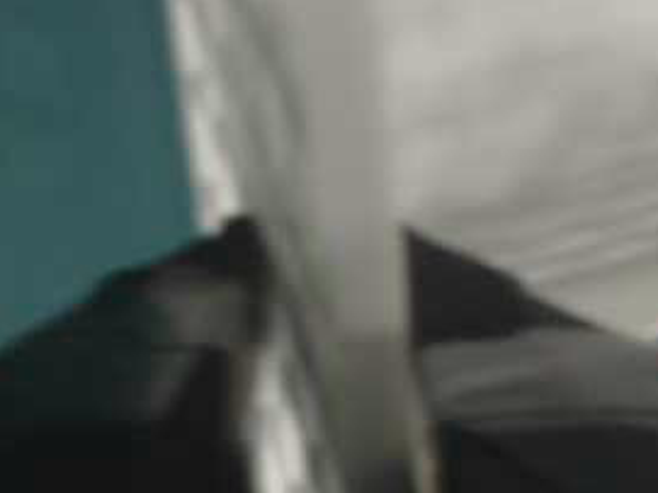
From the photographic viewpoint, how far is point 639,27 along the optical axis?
0.232m

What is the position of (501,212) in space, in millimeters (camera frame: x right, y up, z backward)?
(27, 5, -240)

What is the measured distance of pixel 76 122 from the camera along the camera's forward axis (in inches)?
8.47

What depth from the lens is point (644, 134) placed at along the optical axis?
241mm

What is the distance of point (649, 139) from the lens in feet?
0.794

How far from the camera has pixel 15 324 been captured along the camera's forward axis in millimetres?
226

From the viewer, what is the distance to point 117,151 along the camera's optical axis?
0.718 feet

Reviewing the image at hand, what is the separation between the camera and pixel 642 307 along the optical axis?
0.243 metres

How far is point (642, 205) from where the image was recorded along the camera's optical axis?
0.811ft

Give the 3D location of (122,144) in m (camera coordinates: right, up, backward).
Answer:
(-0.029, 0.014, -0.219)

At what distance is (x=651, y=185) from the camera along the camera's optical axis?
0.246 metres
